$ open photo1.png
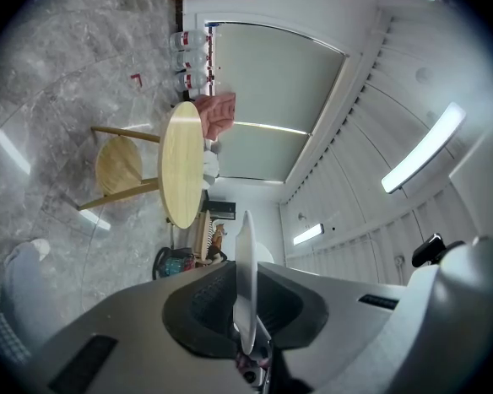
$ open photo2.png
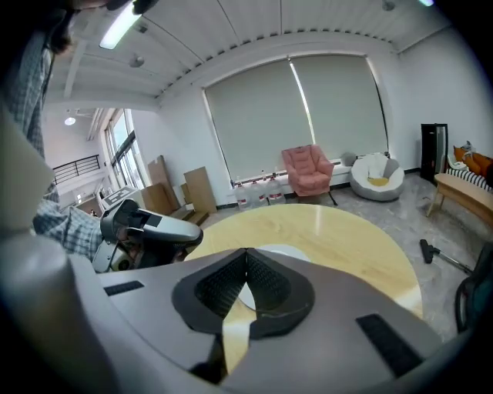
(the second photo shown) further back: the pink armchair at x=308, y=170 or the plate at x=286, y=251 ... pink armchair
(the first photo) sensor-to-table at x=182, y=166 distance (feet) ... 1.5
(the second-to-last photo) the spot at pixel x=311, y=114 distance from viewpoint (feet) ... 7.0
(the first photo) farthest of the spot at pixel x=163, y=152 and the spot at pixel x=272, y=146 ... spot at pixel x=272, y=146
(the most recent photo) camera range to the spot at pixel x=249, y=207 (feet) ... 6.7
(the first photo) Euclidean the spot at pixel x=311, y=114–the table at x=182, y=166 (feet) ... 9.0
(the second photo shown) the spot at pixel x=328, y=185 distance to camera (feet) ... 4.4
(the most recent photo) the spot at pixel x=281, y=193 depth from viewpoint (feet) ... 6.0
